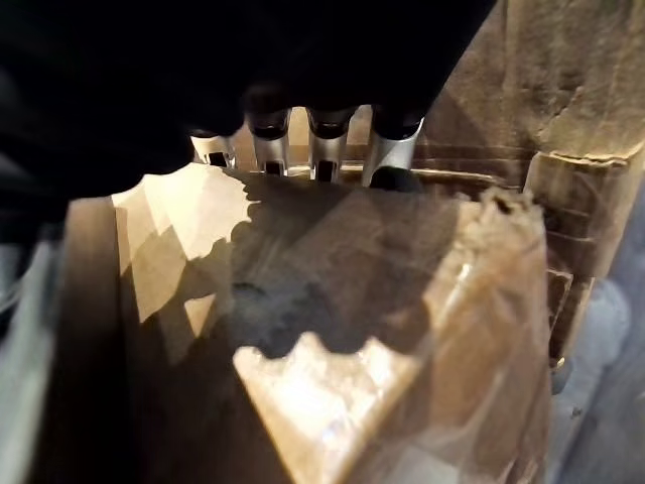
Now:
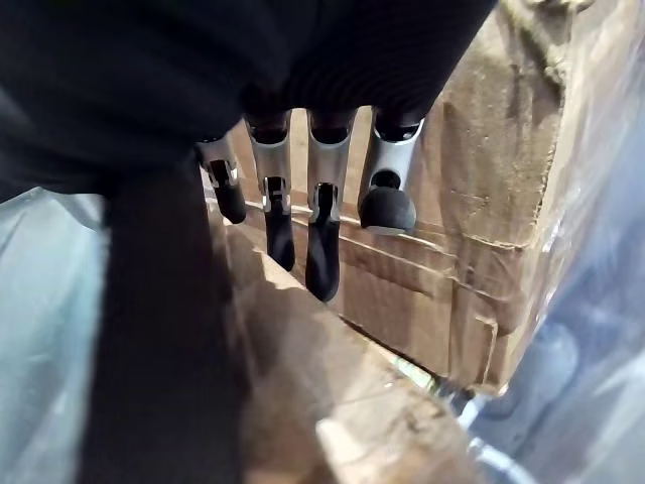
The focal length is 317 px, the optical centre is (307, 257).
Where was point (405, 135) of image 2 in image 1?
on the gripper
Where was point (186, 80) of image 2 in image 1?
on the gripper
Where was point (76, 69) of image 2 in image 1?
on the gripper
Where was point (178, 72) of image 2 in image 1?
on the gripper
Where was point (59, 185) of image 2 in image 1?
on the gripper
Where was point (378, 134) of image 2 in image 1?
on the gripper
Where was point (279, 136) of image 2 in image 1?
on the gripper
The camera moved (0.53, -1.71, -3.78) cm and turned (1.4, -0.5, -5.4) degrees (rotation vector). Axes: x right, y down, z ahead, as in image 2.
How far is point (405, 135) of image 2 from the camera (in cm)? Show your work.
In image 1: it moves with the camera, so can't triangulate
Depth by eye ~ 8.8 cm
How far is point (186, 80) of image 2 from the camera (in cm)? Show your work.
In image 1: it moves with the camera, so can't triangulate
Depth by eye ~ 5.3 cm
